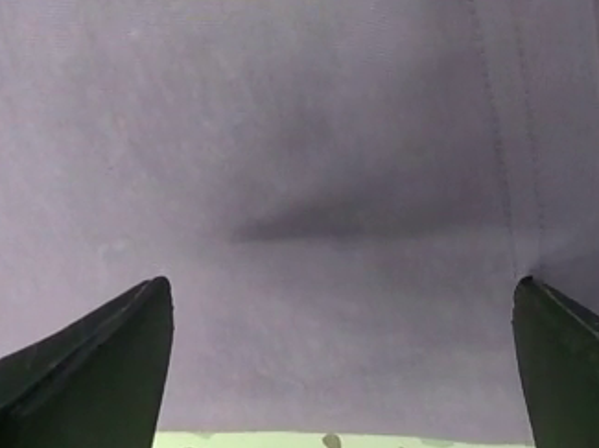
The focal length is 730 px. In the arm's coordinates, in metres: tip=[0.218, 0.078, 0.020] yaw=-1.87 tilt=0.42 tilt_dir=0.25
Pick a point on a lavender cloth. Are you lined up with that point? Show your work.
Lavender cloth: at (236, 26)
Where the gripper would land: (357, 258)
Offset right in the picture ~ -0.023 m
Offset up in the picture ~ 0.051 m
Picture right, in the arm's axes = (cos(yaw), sin(yaw)) = (cos(-1.87), sin(-1.87)) = (-0.295, -0.956)
Picture up, in the arm's axes = (-sin(yaw), cos(yaw)) = (0.956, -0.295)
Move = offset right * picture right + offset up * picture up = -0.023 * (-0.295, -0.956) + 0.051 * (0.956, -0.295) = (0.056, 0.007) m
Goal = tip + move = (0.218, 0.078) + (0.056, 0.007) = (0.274, 0.085) m
Distance to move = sqrt(0.056**2 + 0.007**2) = 0.056 m
Lined up (within 0.02 m)? 0.056 >= 0.02, so no
